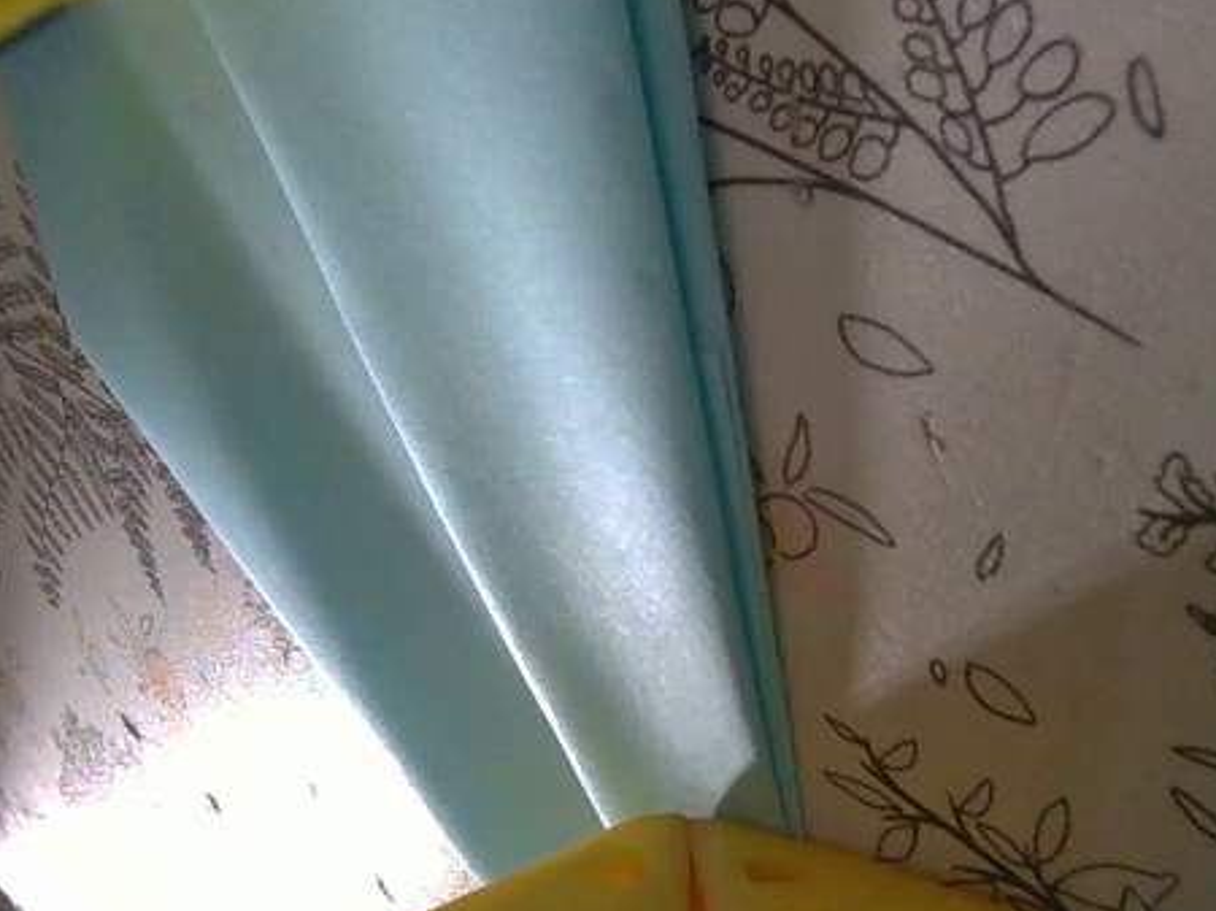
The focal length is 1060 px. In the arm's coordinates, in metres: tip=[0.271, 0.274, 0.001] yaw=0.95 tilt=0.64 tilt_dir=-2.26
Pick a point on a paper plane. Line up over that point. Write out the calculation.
Paper plane: at (417, 355)
Going straight down, the gripper lands at: (707, 863)
Gap right in the image ≈ -0.023 m
Gap up in the image ≈ 0.045 m
Image right, in the arm's axes = (cos(yaw), sin(yaw)) = (cos(0.95), sin(0.95)) = (0.582, 0.813)
Image up, in the arm's axes = (-sin(yaw), cos(yaw)) = (-0.813, 0.582)
Move = gap right × image right + gap up × image up = -0.023 × (0.582, 0.813) + 0.045 × (-0.813, 0.582) = (-0.050, 0.007) m
Goal = tip + move = (0.271, 0.274) + (-0.050, 0.007) = (0.221, 0.281) m
Length of the move = √((-0.050)² + 0.007²) = 0.050 m
Lined up already (within 0.02 m)? 0.050 ≥ 0.02, so no
